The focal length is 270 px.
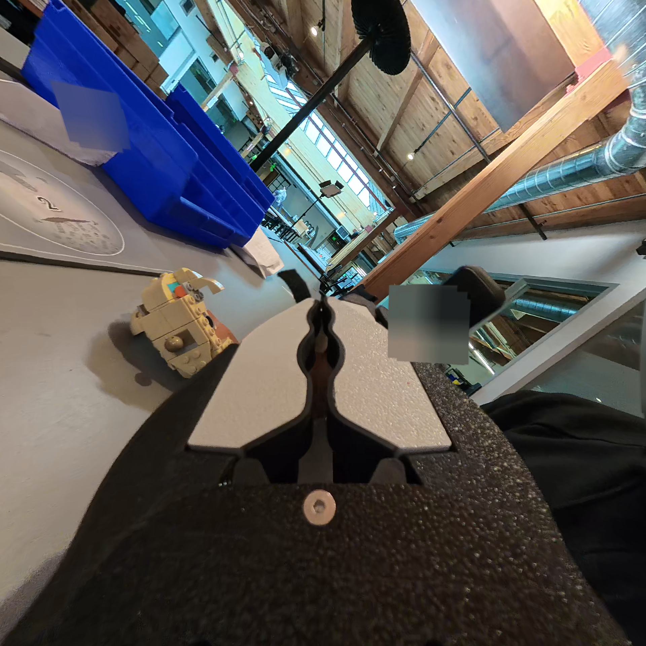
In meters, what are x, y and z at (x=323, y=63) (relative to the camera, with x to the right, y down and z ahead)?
(0.015, -4.577, 4.785)

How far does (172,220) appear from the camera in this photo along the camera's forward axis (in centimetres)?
35.1

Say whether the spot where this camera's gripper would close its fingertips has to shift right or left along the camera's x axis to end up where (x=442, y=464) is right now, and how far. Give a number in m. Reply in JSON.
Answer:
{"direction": "right", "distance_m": 0.027}

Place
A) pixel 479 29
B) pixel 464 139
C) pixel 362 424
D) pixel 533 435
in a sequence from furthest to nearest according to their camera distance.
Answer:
pixel 464 139 → pixel 479 29 → pixel 533 435 → pixel 362 424

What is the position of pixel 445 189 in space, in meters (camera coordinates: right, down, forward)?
(2.169, -2.366, 4.806)

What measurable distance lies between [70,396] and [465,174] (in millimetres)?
5207

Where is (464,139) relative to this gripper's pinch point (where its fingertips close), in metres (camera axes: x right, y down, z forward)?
(1.954, -2.518, 3.591)

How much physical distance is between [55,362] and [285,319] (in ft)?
0.406

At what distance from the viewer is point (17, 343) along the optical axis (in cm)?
12.8

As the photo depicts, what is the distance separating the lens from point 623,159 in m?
1.606

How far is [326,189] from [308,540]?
445.0 cm

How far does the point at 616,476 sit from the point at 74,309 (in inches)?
16.34

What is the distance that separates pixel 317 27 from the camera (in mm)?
4209

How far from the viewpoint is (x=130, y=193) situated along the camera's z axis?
336mm

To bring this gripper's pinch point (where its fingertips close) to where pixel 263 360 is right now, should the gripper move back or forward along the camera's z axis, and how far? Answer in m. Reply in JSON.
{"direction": "back", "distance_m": 0.055}

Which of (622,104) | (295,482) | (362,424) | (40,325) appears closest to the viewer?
(362,424)

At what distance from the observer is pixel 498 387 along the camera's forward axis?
2080mm

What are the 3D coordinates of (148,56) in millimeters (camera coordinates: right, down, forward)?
(-1303, -1993, 2028)

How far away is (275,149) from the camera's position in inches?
56.78

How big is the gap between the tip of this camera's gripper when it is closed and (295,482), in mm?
151

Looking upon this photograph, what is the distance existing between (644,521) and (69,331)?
39.8 cm

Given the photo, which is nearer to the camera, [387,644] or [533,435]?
[387,644]

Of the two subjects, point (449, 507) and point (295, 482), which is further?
point (295, 482)

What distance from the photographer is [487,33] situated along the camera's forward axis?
66.52 inches

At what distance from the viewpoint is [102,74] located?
322mm

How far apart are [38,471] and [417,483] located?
0.137 metres

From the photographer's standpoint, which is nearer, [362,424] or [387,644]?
[387,644]
